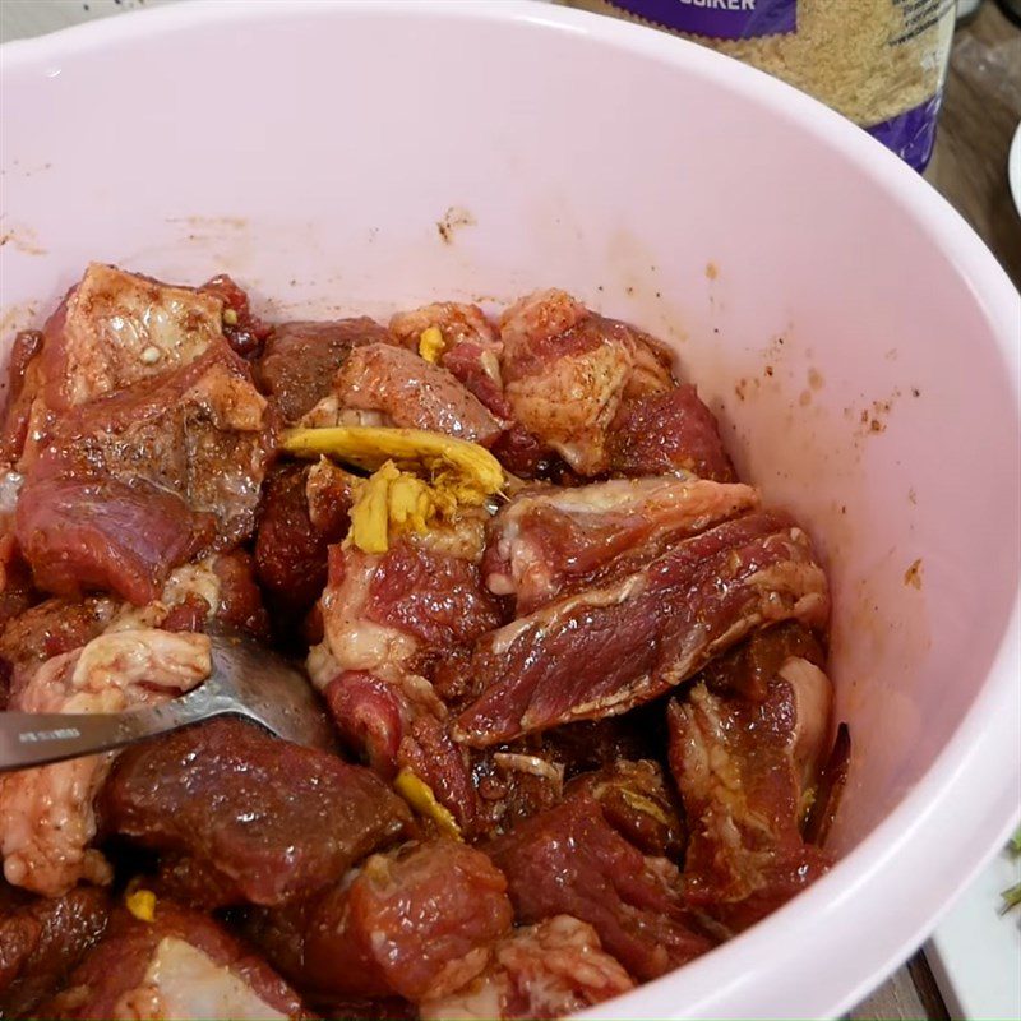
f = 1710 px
the dark reddish meat piece at (642, 629) distance from viewpoint = 41.7 cm
closer one (the spot at pixel (474, 387), the spot at pixel (417, 707)) = The spot at pixel (417, 707)
the spot at pixel (471, 527) depth value = 43.8 cm
camera range to the spot at pixel (839, 719) = 41.9 cm
dist the dark reddish meat piece at (642, 629) to the spot at pixel (471, 527) = 5.3 cm
dist the spot at pixel (839, 719) to the spot at pixel (474, 387) = 13.9 cm
